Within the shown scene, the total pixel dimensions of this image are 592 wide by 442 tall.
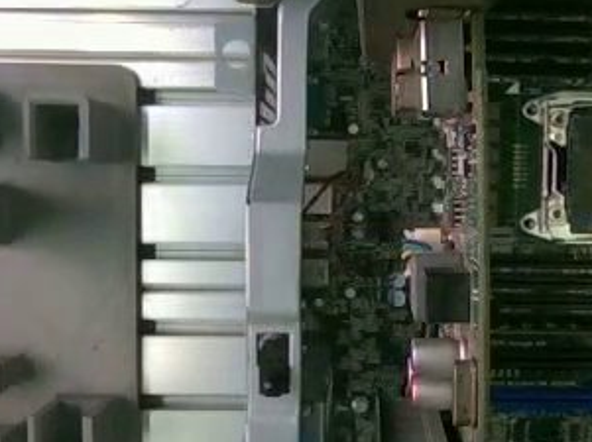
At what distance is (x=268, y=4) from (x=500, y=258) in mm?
188

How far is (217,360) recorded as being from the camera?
0.409 m

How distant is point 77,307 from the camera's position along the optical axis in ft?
1.345

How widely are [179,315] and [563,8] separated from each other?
0.809ft

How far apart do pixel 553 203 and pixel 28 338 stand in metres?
0.275

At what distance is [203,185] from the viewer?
407 mm

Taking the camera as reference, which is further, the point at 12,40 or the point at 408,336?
the point at 12,40

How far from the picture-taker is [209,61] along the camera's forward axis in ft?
1.325

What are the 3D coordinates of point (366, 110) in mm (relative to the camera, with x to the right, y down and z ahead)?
(35, -53, 379)

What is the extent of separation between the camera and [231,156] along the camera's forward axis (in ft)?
1.328

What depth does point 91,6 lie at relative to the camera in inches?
16.08

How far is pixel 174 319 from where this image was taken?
411mm

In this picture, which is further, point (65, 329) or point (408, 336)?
point (65, 329)

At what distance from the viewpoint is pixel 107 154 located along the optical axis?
0.386 meters

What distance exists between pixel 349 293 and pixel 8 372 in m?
0.174

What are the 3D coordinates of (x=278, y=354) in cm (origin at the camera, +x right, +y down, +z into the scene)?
(-0.5, 4.1, 23.7)

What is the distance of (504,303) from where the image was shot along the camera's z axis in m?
0.376

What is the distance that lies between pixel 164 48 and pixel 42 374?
0.586 feet

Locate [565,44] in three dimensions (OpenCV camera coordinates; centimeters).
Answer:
(13.1, -8.6, 36.8)

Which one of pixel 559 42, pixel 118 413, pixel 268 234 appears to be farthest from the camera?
pixel 118 413

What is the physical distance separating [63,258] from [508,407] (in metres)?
0.238

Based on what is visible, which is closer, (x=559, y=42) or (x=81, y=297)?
(x=559, y=42)

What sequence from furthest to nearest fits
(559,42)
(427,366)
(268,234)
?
(559,42), (268,234), (427,366)
